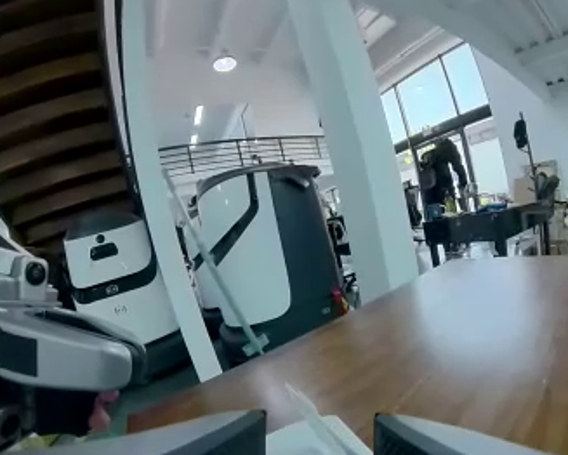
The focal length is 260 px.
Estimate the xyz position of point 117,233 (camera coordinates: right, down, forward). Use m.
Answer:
(-1.014, 0.003, 1.498)

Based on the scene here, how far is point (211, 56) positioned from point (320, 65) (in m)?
6.224

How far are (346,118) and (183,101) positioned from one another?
6.644m

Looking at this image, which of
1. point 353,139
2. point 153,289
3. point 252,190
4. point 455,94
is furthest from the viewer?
point 455,94

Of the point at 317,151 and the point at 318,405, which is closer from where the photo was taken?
the point at 318,405

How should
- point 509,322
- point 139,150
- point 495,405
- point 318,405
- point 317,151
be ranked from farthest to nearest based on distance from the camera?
point 317,151 > point 139,150 > point 509,322 > point 318,405 > point 495,405

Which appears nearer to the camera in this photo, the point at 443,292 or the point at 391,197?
the point at 443,292

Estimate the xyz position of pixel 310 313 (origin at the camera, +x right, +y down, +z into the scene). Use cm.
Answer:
(13.6, 45.9, 134.3)

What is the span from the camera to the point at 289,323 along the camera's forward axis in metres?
1.303

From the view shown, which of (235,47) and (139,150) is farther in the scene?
(235,47)

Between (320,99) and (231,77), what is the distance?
6.531 meters

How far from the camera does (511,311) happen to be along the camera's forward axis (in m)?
0.321

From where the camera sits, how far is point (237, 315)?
102.8 cm

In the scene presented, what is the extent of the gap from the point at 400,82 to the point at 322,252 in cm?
754.6

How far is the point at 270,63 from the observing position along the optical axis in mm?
6642

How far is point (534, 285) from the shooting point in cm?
38.3

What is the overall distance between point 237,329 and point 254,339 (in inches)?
15.99

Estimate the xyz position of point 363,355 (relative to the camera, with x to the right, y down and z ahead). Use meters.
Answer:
(0.118, 0.187, 0.344)

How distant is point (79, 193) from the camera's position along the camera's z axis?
2110mm

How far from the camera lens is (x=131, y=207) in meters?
2.472

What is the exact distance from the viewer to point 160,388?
4.120ft

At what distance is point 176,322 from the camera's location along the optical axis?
1577 millimetres

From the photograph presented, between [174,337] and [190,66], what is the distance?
6.700 m
